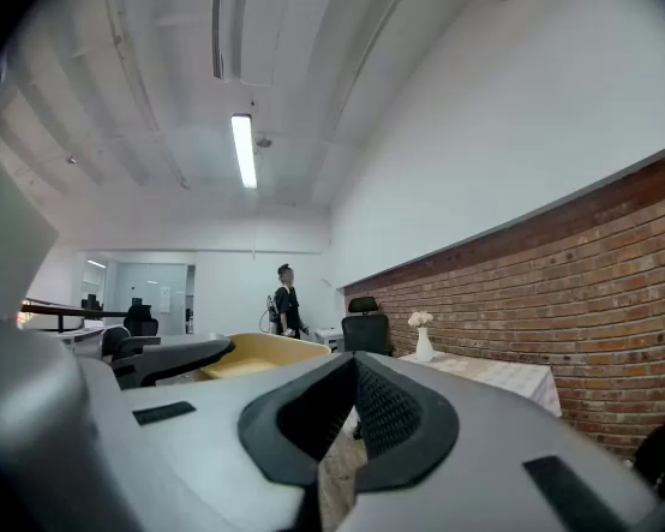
Query: Depth of point (514, 299) from the viewer?
[A] 0.32 m
[B] 0.68 m
[C] 0.15 m
[D] 1.47 m
Result: [B] 0.68 m
Query: I'm trying to figure out how much farther back point (257, 191) is than point (466, 300). Any idea?
[A] 8.29 m
[B] 1.12 m
[C] 2.18 m
[D] 4.26 m
Result: [C] 2.18 m
Query: For this image, determine the depth of the container at pixel (251, 353).
[A] 0.14 m
[B] 0.40 m
[C] 0.08 m
[D] 0.23 m
Result: [D] 0.23 m
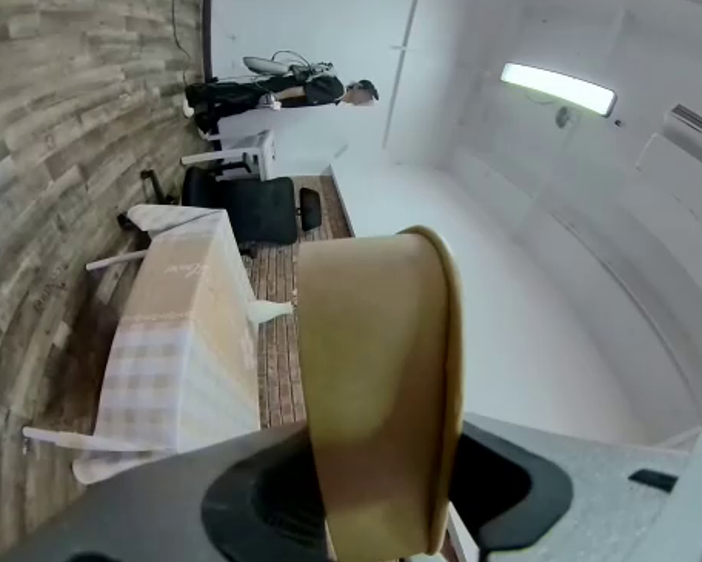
Query: Depth of the table at pixel (173, 350) from the viewer?
[A] 0.31 m
[B] 0.21 m
[C] 0.46 m
[D] 0.14 m
Result: [C] 0.46 m
Query: I'm trying to figure out how much farther back the white vase at pixel (270, 316) is than the yellow container at pixel (373, 359). Any idea?
[A] 1.55 m
[B] 0.39 m
[C] 0.61 m
[D] 0.98 m
Result: [D] 0.98 m
Query: For this image, determine the depth of point (421, 256).
[A] 0.13 m
[B] 0.06 m
[C] 0.09 m
[D] 0.04 m
Result: [C] 0.09 m
